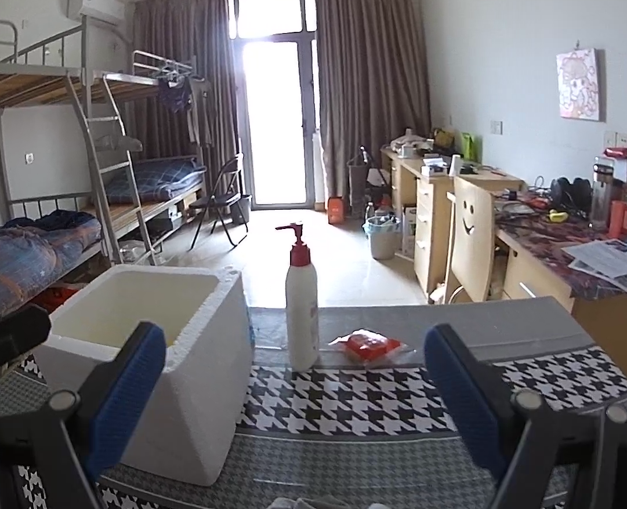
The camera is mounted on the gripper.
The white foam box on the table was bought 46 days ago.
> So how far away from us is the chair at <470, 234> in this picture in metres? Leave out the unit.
1.19
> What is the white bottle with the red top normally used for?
It is normally used for dispensing a liquid, such as soap or lotion, by pressing the pump.
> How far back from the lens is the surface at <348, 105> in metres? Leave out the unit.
3.52
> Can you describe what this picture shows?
A gripper's two blue-padded fingers reach over a patterned table holding a white foam box, a pump bottle and a red packet, in a room with beds, desks and a bright glass door.
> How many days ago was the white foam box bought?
46 days ago
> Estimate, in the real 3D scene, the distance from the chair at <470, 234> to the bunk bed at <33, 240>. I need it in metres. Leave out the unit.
1.80
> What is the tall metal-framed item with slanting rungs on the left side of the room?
It is a bunk bed with a ladder.
